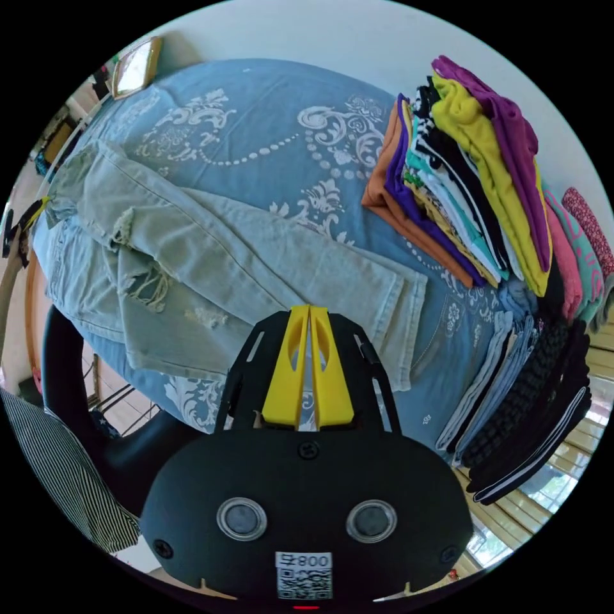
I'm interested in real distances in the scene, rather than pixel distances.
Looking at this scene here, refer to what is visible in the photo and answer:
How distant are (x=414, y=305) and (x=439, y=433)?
1.427 ft

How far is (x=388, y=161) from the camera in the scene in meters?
0.239

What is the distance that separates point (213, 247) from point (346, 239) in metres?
0.247

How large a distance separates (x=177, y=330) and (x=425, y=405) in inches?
23.43

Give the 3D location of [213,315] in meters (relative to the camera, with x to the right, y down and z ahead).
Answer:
(-0.176, 0.005, 0.298)

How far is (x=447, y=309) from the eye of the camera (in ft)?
1.165

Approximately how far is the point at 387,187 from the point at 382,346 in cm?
29.5

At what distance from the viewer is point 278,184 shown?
0.288m

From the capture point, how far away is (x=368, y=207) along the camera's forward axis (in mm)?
307

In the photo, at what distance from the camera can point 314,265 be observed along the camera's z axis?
311 mm

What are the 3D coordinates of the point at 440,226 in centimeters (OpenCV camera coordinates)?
(24.4, -16.3, 26.1)

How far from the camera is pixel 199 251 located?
280mm

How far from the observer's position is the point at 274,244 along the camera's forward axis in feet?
0.980

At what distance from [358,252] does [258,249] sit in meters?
0.183

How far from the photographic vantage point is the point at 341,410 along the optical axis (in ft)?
0.202

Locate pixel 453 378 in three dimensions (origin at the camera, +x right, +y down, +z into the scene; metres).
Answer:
(0.390, 0.178, 0.376)

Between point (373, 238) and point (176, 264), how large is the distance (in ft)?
1.207

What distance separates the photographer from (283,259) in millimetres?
304
